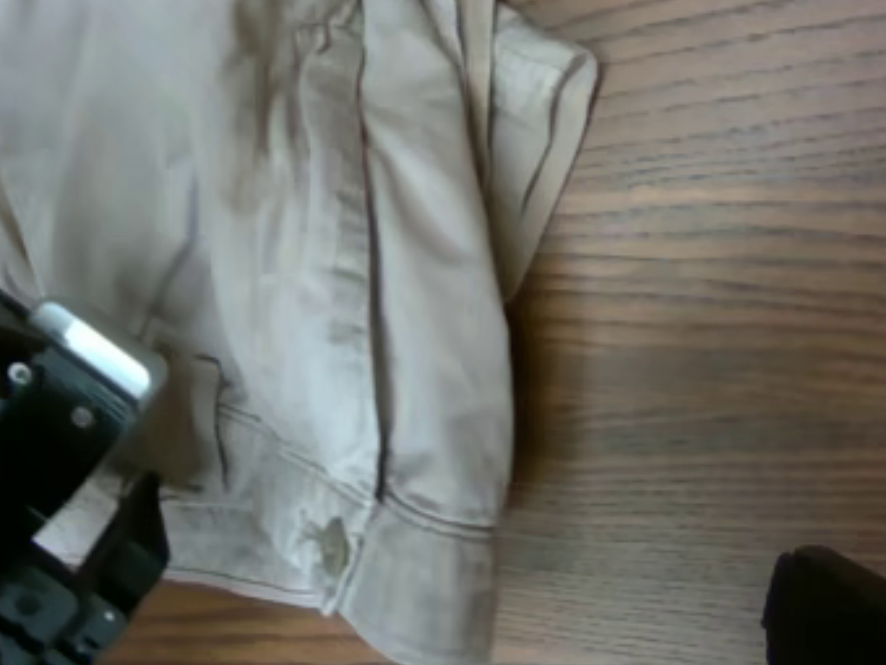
Q: How far to the side of the end effector does the cloth at (230, 116) lie?
A: left by 4.9 cm
Q: What's the approach distance from the fingertips to the cloth at (230, 116)?
A: approximately 21.6 cm
